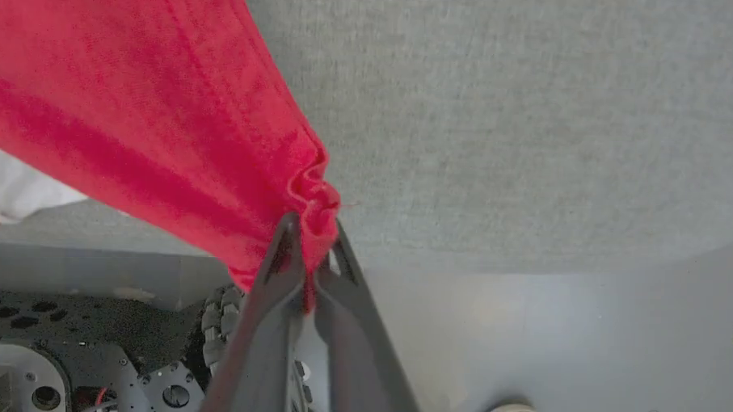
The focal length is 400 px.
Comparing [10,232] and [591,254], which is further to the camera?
[591,254]

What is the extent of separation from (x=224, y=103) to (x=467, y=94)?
0.088 meters

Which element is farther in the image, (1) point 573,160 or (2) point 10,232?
(1) point 573,160

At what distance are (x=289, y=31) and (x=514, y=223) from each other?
11.7 cm

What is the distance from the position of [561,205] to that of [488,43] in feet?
0.237

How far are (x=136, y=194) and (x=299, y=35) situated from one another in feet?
0.251

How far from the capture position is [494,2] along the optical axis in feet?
0.476

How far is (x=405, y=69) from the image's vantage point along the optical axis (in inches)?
5.71

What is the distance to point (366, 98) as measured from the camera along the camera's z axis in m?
0.145

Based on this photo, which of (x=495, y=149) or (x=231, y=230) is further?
(x=495, y=149)

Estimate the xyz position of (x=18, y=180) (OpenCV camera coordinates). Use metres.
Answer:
(-0.116, -0.009, 0.118)

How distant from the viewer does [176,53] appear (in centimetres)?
11.6

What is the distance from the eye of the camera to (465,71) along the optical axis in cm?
14.9

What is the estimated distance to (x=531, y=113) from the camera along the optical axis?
0.523 ft

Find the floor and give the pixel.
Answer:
(602, 334)

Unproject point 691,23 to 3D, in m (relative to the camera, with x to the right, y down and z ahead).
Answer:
(0.125, -0.071, 0.165)

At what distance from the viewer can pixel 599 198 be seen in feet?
0.571

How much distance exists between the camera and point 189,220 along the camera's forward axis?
0.124 m
